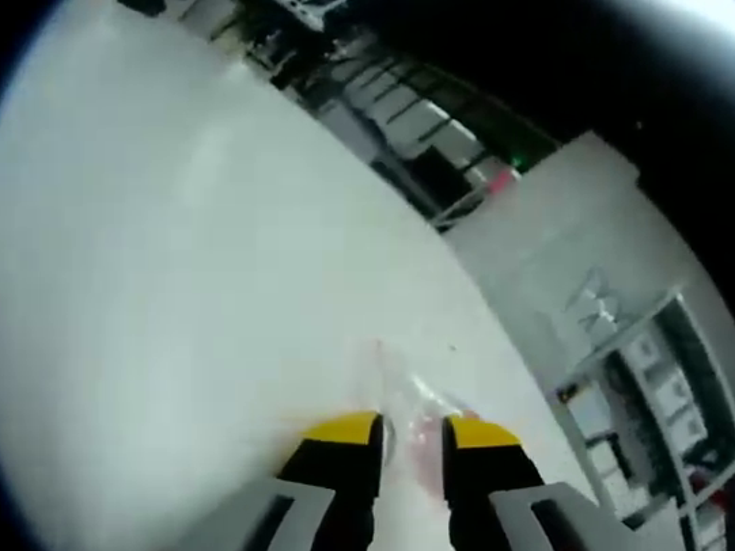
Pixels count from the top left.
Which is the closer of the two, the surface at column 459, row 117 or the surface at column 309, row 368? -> the surface at column 309, row 368
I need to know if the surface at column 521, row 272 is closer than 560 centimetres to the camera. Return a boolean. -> true
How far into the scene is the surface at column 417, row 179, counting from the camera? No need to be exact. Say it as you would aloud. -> two hundred fifty-four centimetres
